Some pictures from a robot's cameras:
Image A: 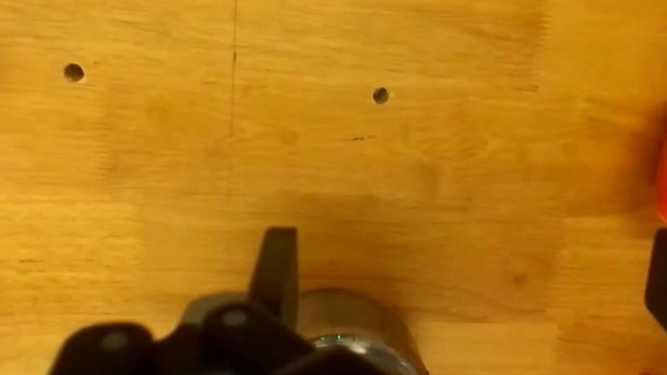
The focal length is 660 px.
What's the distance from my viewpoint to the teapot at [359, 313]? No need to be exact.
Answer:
Approximately 15 inches.
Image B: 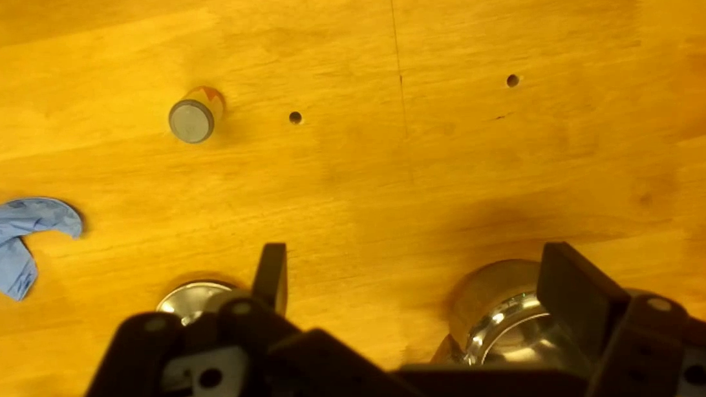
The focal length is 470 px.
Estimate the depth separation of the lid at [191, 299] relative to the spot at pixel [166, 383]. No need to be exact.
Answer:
12 inches more distance.
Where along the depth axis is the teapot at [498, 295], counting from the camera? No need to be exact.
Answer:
It's roughly 14 inches from the lens.
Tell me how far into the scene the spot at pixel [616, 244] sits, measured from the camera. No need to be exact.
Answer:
I'd say 16 inches.
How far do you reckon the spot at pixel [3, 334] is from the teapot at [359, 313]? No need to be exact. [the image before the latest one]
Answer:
~8 inches
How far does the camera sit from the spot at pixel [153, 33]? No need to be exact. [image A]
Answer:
About 13 inches from the camera.
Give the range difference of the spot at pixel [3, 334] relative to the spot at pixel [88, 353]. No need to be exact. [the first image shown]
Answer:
by 11 inches
